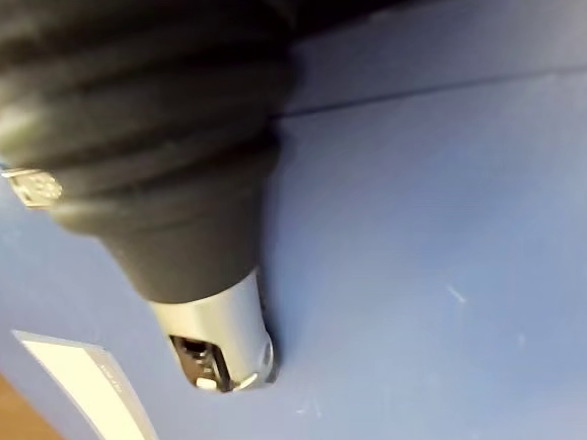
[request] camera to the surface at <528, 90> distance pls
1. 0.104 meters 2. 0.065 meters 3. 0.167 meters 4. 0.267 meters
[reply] 2.
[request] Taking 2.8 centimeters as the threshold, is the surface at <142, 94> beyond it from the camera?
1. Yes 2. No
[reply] 1.
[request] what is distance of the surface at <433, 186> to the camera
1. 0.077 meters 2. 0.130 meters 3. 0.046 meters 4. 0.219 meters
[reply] 1.
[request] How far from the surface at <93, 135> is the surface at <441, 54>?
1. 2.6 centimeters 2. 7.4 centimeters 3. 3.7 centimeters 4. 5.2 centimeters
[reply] 2.
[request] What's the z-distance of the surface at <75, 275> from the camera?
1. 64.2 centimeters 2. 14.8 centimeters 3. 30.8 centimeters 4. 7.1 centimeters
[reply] 2.
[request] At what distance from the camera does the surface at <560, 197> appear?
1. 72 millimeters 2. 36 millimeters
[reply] 1.
